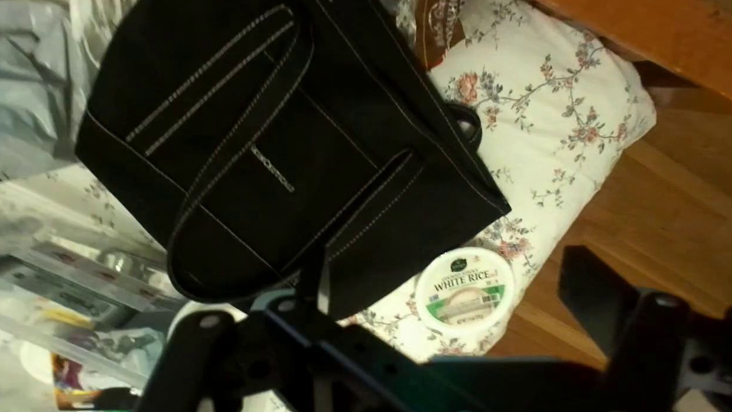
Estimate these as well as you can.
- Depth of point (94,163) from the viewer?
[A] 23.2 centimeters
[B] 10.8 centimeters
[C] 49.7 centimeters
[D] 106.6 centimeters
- C
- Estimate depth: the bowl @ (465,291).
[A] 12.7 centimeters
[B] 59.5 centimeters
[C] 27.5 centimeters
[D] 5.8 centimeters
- B
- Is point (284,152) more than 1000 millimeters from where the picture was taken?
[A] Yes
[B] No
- B
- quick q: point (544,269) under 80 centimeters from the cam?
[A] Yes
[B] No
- B
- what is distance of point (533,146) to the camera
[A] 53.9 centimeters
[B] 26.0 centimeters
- A
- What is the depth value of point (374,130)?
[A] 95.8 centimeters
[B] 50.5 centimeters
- B
